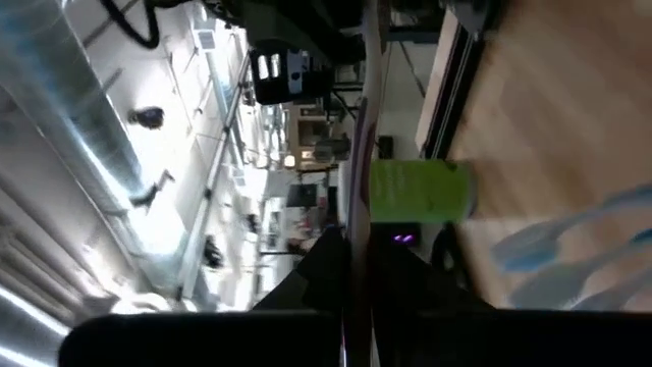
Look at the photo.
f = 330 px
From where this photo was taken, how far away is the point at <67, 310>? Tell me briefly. Around 2.24 m.
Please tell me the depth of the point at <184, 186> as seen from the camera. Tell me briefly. Approximately 3.60 m.
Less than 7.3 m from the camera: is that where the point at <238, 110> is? yep
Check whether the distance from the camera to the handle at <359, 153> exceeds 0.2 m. nope
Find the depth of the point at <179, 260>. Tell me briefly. Roughly 3.36 m.
